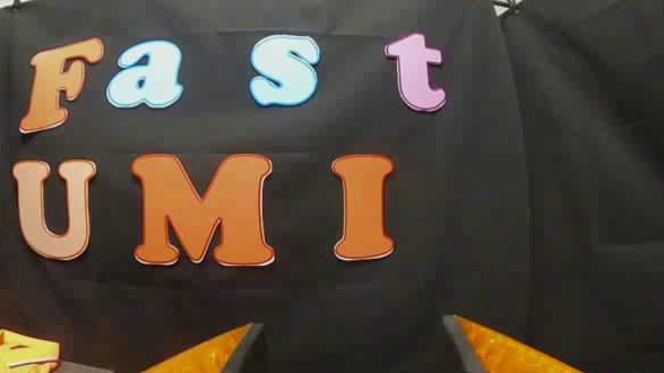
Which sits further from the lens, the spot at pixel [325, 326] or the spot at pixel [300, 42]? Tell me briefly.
The spot at pixel [300, 42], by depth.

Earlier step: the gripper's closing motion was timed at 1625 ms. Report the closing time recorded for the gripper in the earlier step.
1625 ms

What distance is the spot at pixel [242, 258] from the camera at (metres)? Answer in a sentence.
The camera is 0.890 meters from the spot at pixel [242, 258].

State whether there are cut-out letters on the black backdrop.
Yes, there are.

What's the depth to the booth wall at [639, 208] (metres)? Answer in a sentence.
Its depth is about 0.698 meters.

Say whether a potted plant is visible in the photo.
No, there isn't one.

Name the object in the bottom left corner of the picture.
It is a yellow item that looks like a piece of fabric.

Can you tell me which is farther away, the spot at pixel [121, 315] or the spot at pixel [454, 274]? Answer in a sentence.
It's the spot at pixel [454, 274].

